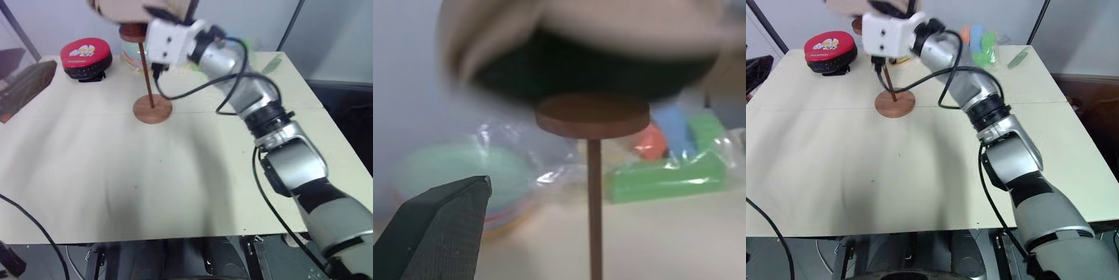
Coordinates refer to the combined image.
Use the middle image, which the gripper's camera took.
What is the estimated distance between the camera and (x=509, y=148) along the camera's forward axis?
0.71 metres

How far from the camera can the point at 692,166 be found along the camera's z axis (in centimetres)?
68.9

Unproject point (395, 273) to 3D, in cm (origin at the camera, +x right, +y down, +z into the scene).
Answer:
(-2.3, 1.9, 6.2)

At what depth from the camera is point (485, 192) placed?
0.332 ft

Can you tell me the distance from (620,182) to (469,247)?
0.60 meters

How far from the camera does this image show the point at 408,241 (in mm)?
68

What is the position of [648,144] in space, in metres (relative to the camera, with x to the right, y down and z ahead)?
(0.153, 0.009, 0.719)

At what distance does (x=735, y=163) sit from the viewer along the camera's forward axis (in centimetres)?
70.1

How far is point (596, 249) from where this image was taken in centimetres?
36.9

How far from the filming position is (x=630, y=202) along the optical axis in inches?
26.40

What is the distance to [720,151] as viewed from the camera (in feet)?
2.30

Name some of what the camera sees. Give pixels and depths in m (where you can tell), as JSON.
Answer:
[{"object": "hat stand", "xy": [595, 264], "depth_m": 0.376}, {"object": "cap", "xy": [588, 2]}]
